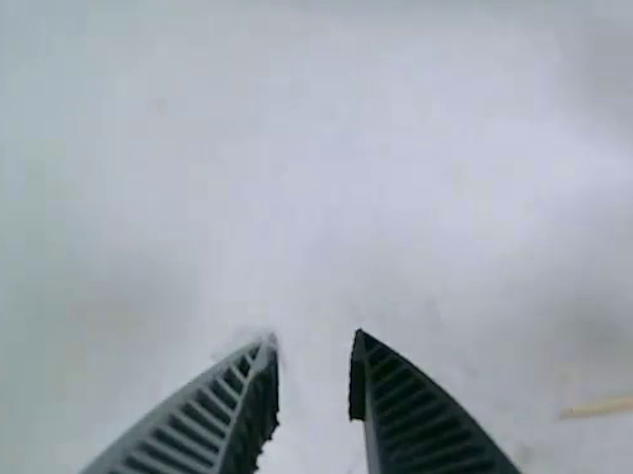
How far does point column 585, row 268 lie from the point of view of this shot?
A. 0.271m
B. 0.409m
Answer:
A
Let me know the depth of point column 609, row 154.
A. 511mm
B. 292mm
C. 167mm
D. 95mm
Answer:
B
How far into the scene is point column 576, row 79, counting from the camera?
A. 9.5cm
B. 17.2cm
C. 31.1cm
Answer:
C
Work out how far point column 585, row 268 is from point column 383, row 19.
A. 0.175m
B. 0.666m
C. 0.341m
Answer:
A
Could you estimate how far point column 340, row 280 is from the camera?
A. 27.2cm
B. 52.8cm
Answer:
A
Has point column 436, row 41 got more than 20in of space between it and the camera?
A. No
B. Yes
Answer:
A
